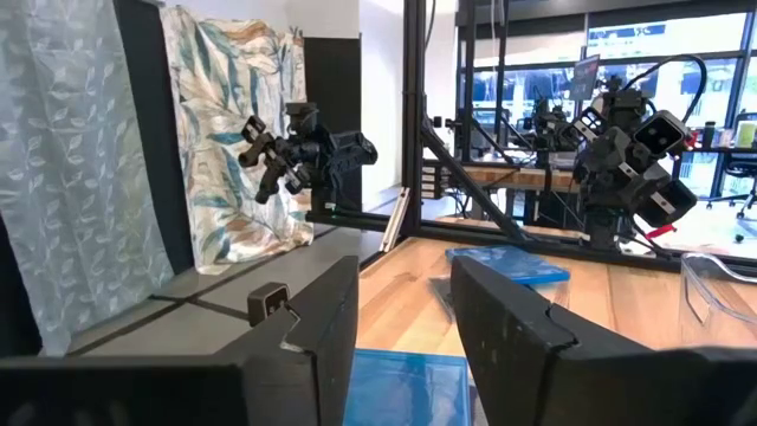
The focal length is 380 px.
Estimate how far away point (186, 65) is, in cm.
264.0
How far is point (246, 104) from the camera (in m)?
2.726
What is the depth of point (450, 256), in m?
0.711
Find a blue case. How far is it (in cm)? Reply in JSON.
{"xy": [516, 264], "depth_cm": 64.3}
